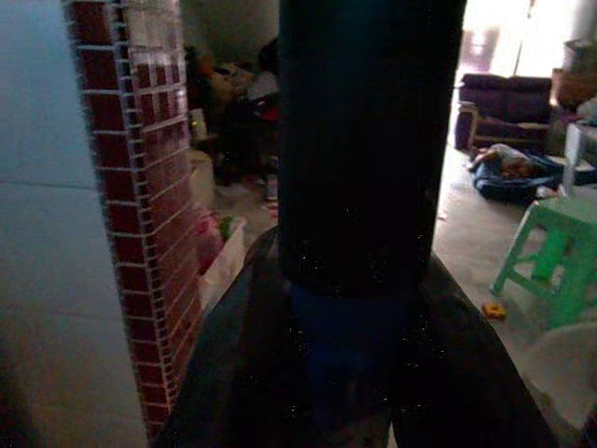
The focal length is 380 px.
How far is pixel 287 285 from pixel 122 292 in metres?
0.577

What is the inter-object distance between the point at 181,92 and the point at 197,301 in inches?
15.18

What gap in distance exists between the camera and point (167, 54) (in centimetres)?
51.8

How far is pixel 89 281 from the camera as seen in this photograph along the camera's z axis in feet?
1.894

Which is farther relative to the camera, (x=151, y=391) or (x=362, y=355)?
(x=151, y=391)

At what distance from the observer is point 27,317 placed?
62.9 cm

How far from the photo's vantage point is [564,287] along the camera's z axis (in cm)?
122.7

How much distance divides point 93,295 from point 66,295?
0.158 feet

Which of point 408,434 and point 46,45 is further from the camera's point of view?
point 46,45

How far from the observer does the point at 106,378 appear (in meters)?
0.663

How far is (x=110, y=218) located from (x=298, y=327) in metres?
0.527

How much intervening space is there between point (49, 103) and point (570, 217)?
4.600ft

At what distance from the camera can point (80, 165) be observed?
0.496m

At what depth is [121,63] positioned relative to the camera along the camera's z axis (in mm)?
432

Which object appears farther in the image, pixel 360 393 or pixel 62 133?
pixel 62 133

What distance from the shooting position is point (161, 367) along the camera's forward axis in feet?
2.022

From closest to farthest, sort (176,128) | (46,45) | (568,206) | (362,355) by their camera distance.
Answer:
1. (362,355)
2. (46,45)
3. (176,128)
4. (568,206)

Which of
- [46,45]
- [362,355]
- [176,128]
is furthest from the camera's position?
[176,128]

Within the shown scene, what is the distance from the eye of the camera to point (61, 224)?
54.1cm

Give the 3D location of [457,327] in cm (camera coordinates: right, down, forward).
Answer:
(2.5, 1.7, 6.1)

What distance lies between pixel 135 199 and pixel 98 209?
0.212ft

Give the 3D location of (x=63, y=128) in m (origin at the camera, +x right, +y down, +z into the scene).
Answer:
(-0.299, -0.117, 0.477)

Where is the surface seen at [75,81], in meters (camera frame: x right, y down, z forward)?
(-0.267, -0.166, 0.448)
